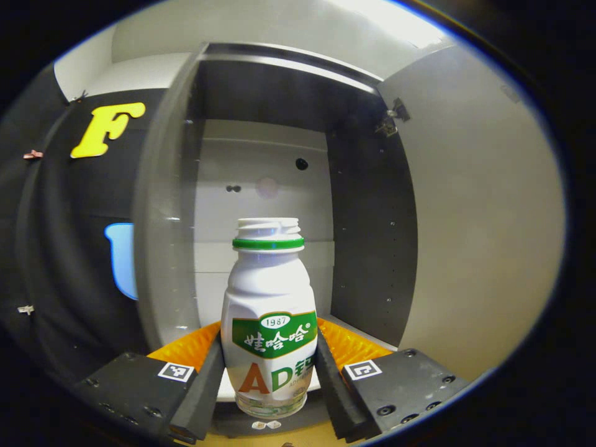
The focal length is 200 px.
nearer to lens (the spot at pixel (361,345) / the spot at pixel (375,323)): The spot at pixel (361,345).
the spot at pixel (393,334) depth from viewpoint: 22.1 centimetres.
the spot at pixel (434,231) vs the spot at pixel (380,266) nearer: The spot at pixel (434,231).
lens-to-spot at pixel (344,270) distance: 35.9 centimetres.
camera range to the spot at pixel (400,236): 24.2 centimetres.
